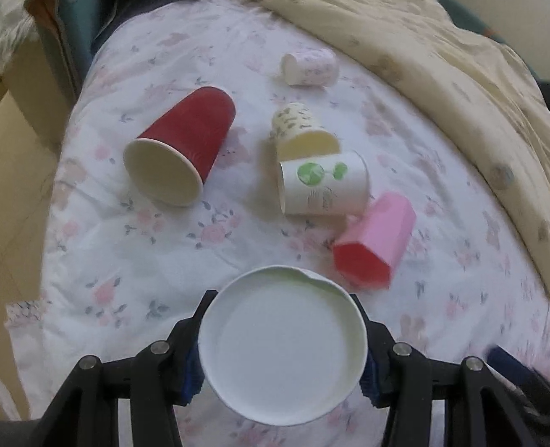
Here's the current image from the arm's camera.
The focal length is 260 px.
Give me the depth of the beige quilt at (x=468, y=82). Answer in a sentence. -> From the viewpoint of this photo, the beige quilt at (x=468, y=82) is 41.3cm away.
How far into the scene is the point at (x=351, y=78), counting from the camera? Answer in a sentence. -> The distance from the camera to the point at (x=351, y=78) is 40.7cm.
which is nearer, the green logo at (x=310, y=173) or the small white cup at (x=308, y=68)
Answer in a sentence. -> The nearer to the camera, of the green logo at (x=310, y=173) and the small white cup at (x=308, y=68), is the green logo.
how far away is the white paper cup at (x=282, y=345) from the camera in this shot
Answer in a sentence. -> By my estimate, the white paper cup at (x=282, y=345) is 7.1cm from the camera.
How far off is the green logo at (x=310, y=173) from the floral bedsheet at (x=145, y=249)? Answer in a sentence. -> The green logo at (x=310, y=173) lies at a distance from the floral bedsheet at (x=145, y=249) of about 17.1cm.
Give the depth of the floral bedsheet at (x=145, y=249) relative to the camera. Answer in a sentence. -> The distance between the camera and the floral bedsheet at (x=145, y=249) comes out to 22.5cm.
